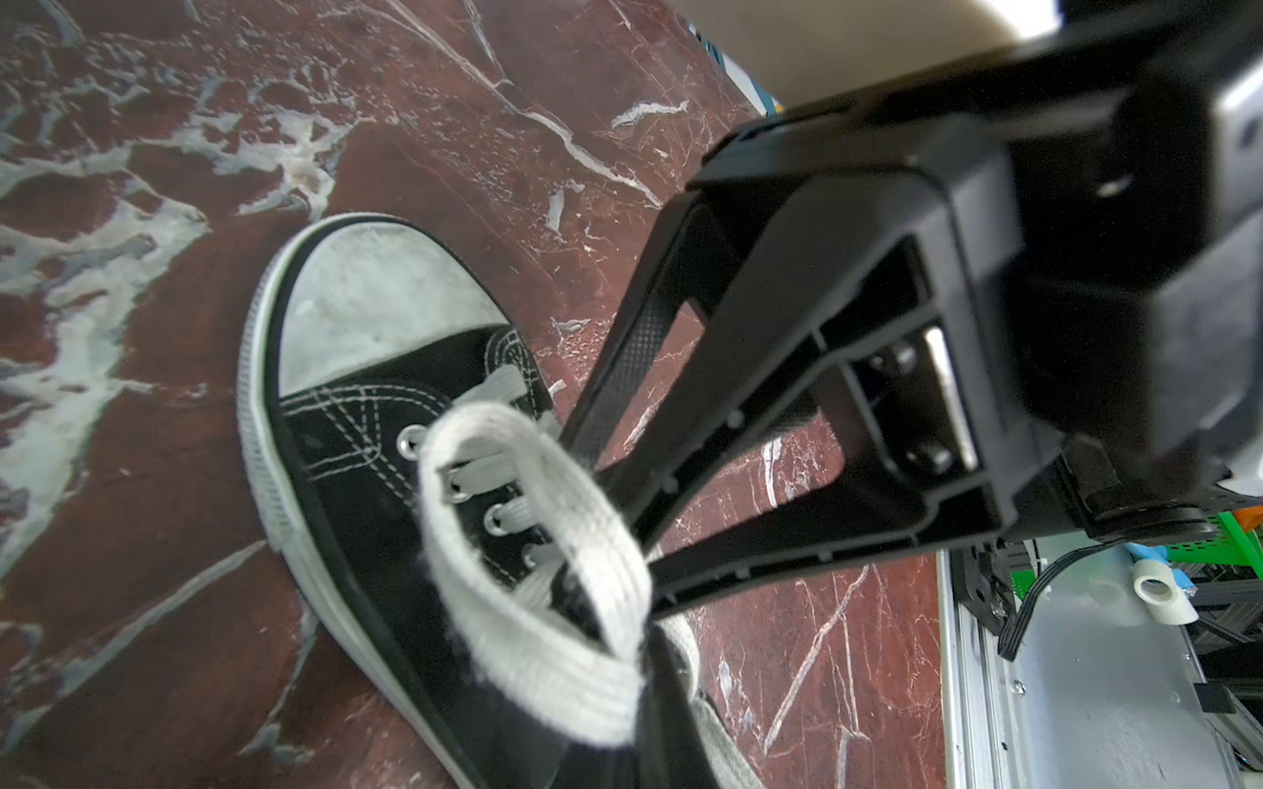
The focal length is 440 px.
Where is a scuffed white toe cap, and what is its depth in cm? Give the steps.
Location: (383, 294)
Opposite edges: (349, 225), (393, 357)
Apparent size = sqrt((393 - 349)**2 + (357 - 225)**2) = 139 px
Actual size ~ 4.4 cm
Depth = focal length * actual size / apparent size = 440 * 4.4 / 139 = 13.9 cm
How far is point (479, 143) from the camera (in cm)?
23.9
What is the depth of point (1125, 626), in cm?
50.2
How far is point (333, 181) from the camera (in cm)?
18.4
